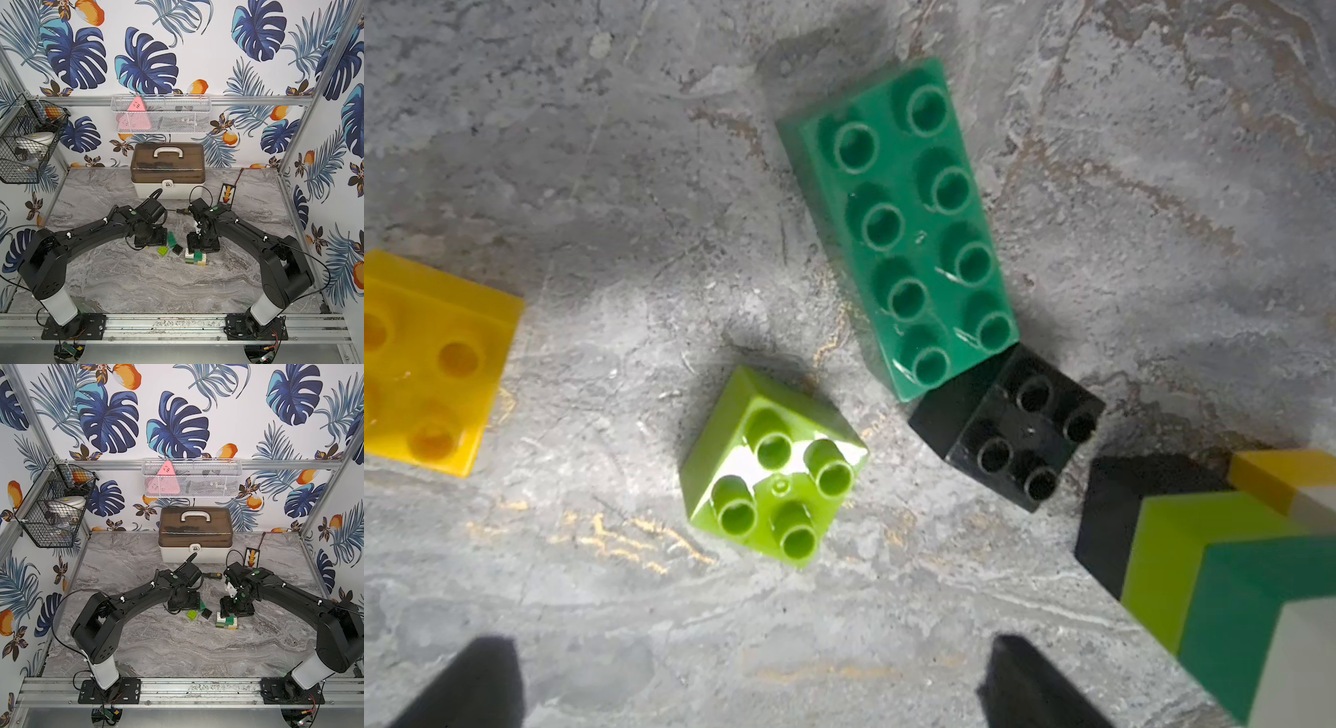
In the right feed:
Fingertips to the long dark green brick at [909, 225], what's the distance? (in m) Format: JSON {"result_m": 0.087}
